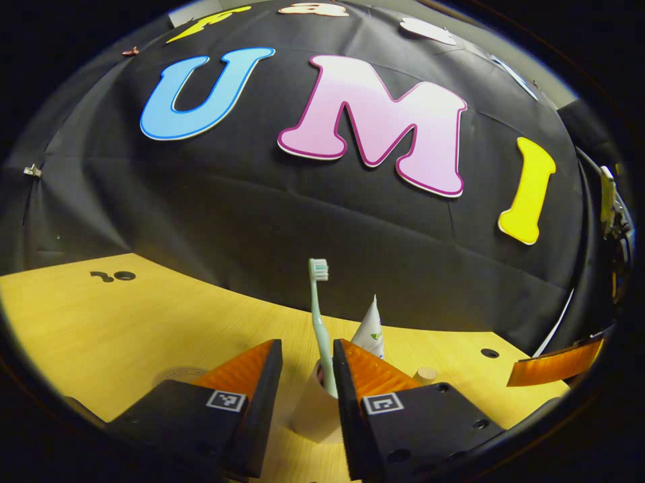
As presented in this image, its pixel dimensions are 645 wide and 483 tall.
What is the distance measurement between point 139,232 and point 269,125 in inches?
16.32

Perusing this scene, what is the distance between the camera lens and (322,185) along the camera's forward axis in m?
0.36

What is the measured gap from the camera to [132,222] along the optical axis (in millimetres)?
375

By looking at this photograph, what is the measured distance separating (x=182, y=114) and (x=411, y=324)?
731 millimetres

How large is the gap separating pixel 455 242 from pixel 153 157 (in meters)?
0.68

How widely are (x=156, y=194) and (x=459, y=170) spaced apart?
636mm

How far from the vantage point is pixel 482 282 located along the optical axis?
0.38 m

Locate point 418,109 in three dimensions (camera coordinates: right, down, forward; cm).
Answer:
(19.1, -29.4, 31.5)

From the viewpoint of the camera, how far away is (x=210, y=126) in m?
0.32

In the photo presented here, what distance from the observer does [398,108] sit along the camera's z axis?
316 mm

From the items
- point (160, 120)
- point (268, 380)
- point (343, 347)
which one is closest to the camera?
point (268, 380)

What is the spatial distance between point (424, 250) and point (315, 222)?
21.3 centimetres

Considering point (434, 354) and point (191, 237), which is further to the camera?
point (191, 237)

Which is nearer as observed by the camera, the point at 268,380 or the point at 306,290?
the point at 268,380

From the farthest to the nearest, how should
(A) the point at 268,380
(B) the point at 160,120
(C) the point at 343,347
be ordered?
(B) the point at 160,120 → (C) the point at 343,347 → (A) the point at 268,380

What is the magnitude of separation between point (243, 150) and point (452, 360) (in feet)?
1.97

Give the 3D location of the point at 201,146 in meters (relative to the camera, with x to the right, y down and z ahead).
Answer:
(-0.235, -0.217, 0.338)

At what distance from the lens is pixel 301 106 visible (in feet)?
1.05

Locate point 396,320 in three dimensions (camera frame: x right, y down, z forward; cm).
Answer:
(16.1, 19.2, 41.7)

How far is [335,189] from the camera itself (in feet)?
1.18

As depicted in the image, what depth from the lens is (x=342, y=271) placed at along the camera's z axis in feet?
1.29

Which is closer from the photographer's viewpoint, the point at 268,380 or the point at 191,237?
the point at 268,380

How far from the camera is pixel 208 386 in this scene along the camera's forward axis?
0.07 metres
